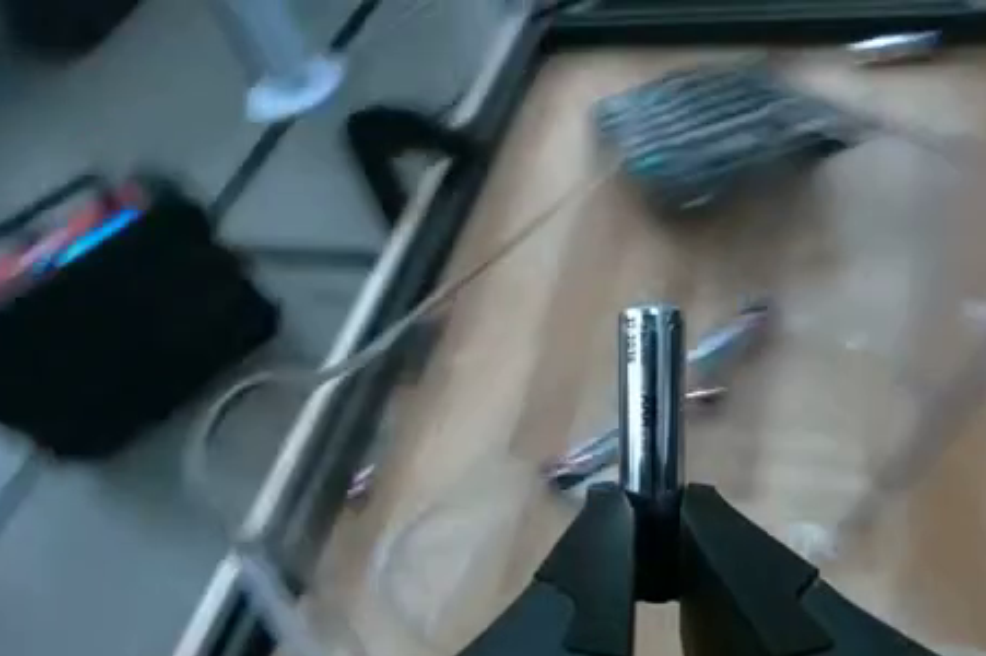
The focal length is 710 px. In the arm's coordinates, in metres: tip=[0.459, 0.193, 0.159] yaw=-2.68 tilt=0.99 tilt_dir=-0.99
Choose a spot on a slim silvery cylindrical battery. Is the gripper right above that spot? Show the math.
Slim silvery cylindrical battery: at (648, 423)
Where the gripper would land: (662, 524)
Gap right in the image ~ 0.001 m
Gap up in the image ~ 0.007 m
Image right, in the arm's axes = (cos(yaw), sin(yaw)) = (cos(-2.68), sin(-2.68)) = (-0.895, -0.445)
Image up, in the arm's axes = (-sin(yaw), cos(yaw)) = (0.445, -0.895)
Move = gap right * image right + gap up * image up = 0.001 * (-0.895, -0.445) + 0.007 * (0.445, -0.895) = (0.002, -0.007) m
Goal = tip + move = (0.459, 0.193) + (0.002, -0.007) = (0.461, 0.186) m
Length of the move = sqrt(0.002**2 + (-0.007)**2) = 0.007 m
Lined up (within 0.02 m)? 0.007 < 0.02, so yes
